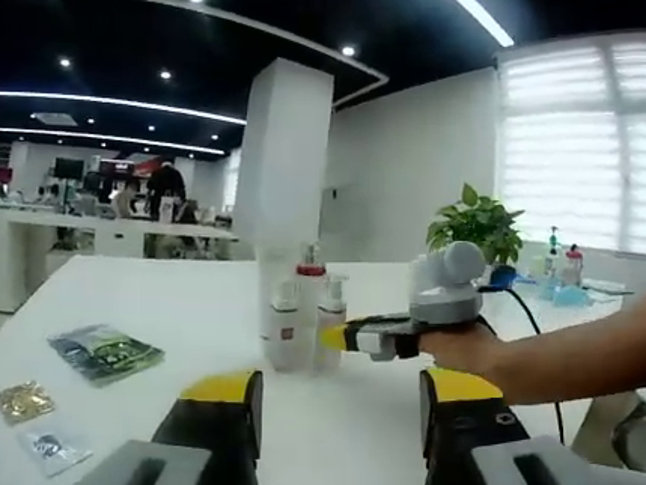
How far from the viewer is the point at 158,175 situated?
10.674 ft

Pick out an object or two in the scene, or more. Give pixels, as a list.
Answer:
- white slatted window blind (594, 145)

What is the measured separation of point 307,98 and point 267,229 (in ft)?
4.411

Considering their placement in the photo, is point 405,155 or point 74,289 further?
point 405,155

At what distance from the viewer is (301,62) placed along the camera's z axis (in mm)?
3027

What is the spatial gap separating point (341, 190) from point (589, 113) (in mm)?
2775

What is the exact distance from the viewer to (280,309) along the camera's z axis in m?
0.359

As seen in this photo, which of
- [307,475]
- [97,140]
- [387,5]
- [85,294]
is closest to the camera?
[307,475]

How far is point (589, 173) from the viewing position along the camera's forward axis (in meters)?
1.670

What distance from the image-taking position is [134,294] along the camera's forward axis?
0.565 m

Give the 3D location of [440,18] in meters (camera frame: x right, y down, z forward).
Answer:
(0.957, -1.837, 2.021)

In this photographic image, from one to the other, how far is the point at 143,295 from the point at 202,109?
4462 millimetres

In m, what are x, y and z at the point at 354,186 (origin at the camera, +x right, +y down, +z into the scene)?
(0.356, -0.634, 3.546)

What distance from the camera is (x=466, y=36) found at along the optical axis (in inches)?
85.64

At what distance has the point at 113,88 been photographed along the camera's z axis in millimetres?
3483

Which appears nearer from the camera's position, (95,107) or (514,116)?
(514,116)

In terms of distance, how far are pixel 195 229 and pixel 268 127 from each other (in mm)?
1134

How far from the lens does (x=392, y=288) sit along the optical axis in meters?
0.931
